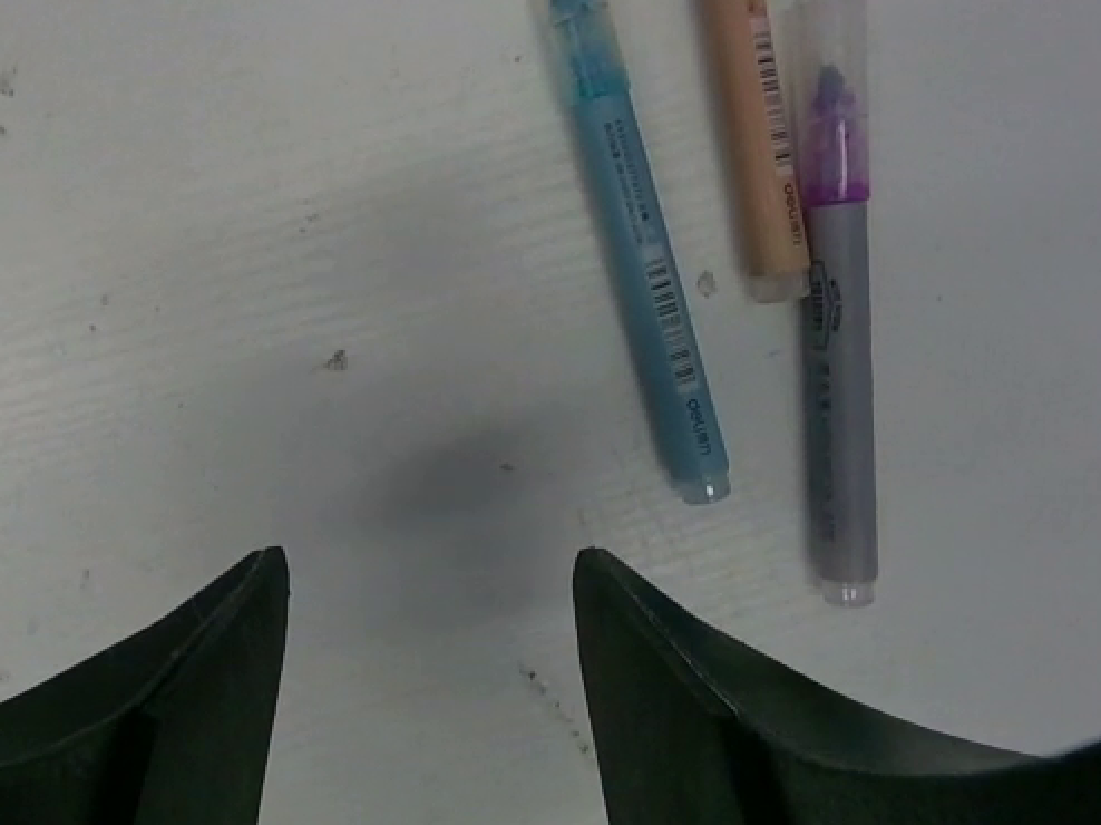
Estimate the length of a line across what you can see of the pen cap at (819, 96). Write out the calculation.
Actual span ~ 1.4 cm
Opposite edges: (795, 97), (866, 96)
Apparent span = sqrt((866 - 795)**2 + (97 - 96)**2) = 71 px
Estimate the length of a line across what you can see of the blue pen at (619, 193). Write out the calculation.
Actual span ~ 1.1 cm
Opposite edges: (596, 200), (654, 185)
Apparent span = sqrt((654 - 596)**2 + (200 - 185)**2) = 60 px
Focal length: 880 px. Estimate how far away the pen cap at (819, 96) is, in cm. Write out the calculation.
Distance from the camera = focal length * actual span / apparent span = 880 * 1.4 / 71 = 17.4 cm
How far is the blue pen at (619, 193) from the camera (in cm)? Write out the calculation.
Distance from the camera = focal length * actual span / apparent span = 880 * 1.1 / 60 = 16.1 cm
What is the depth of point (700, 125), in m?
0.170
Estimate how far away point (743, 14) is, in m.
0.160
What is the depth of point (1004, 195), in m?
0.174
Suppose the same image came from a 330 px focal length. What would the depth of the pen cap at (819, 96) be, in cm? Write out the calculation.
Distance from the camera = focal length * actual span / apparent span = 330 * 1.4 / 71 = 6.5 cm
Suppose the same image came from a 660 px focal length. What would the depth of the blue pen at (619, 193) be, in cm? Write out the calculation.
Distance from the camera = focal length * actual span / apparent span = 660 * 1.1 / 60 = 12.1 cm
